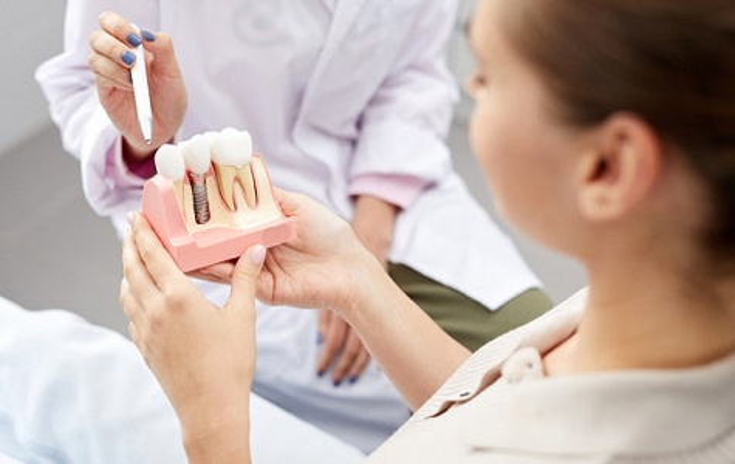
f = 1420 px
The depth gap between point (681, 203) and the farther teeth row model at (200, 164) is 23.5 cm.
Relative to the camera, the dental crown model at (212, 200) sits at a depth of 96.4 cm.
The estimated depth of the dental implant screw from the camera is 95.1 cm.
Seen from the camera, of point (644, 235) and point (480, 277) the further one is point (480, 277).
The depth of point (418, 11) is 125.3 cm.
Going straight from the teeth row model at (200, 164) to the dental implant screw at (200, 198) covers 2.7 cm.
